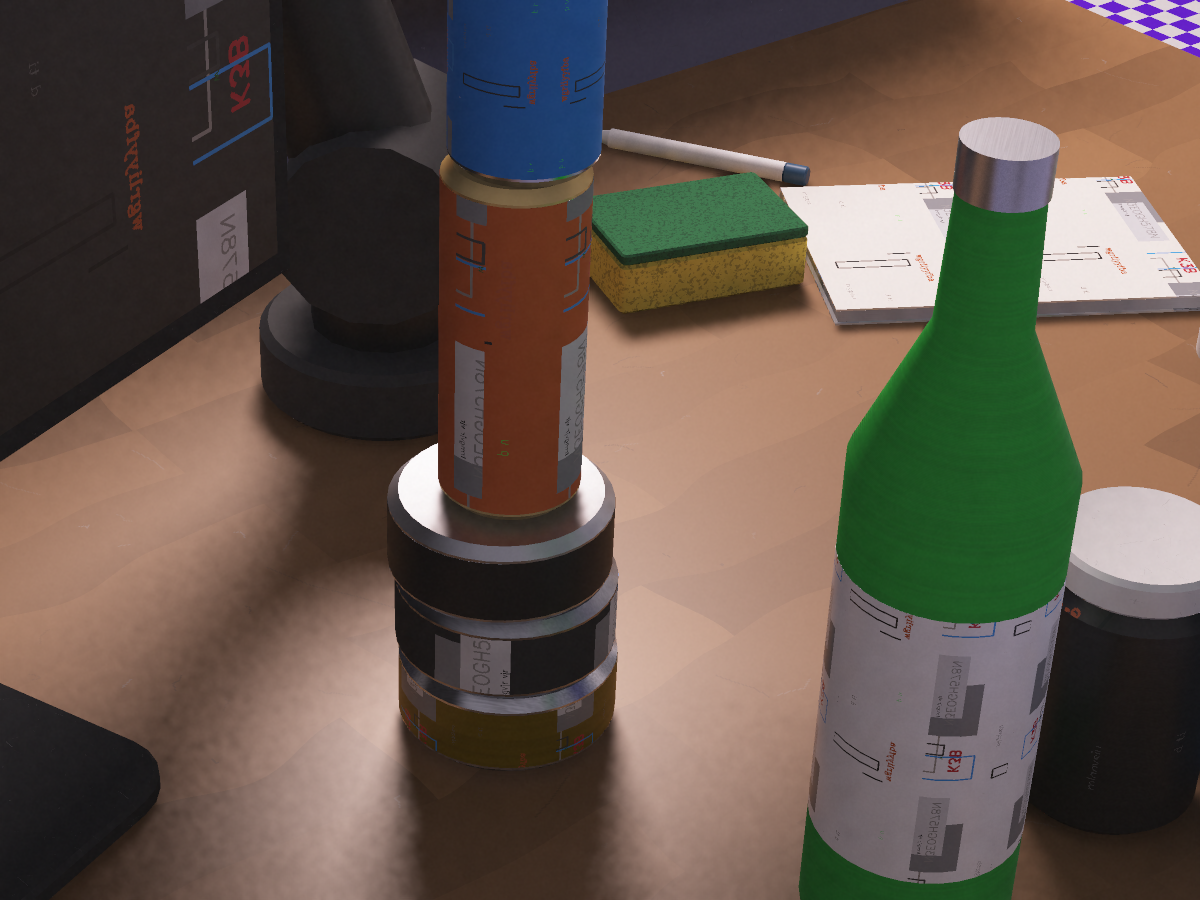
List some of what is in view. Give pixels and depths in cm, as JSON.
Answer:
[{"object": "pen", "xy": [706, 156], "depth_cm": 139.6}, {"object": "jar", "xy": [1125, 668], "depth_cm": 89.0}]

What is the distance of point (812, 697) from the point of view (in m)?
1.00

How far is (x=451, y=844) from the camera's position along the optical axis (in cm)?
92.0

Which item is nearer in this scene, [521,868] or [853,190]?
[521,868]

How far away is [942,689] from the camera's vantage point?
2.652 ft

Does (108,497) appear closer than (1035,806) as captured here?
No

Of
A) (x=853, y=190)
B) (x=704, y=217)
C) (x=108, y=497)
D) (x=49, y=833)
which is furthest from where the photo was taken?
(x=853, y=190)

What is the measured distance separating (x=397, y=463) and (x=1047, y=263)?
380 mm

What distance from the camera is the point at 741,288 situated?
1276mm

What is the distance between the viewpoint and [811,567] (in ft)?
3.54

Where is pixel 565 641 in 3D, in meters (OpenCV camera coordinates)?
(-0.013, 0.071, 0.926)

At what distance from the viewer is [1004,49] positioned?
5.116ft

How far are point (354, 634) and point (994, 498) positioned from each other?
34.1cm

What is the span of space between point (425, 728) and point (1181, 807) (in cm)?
28.6

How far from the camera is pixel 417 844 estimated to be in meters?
0.92

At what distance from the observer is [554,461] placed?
0.90 metres

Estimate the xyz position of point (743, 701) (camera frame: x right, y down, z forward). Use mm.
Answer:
(57, 100, 998)

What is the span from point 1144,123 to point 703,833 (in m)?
0.70
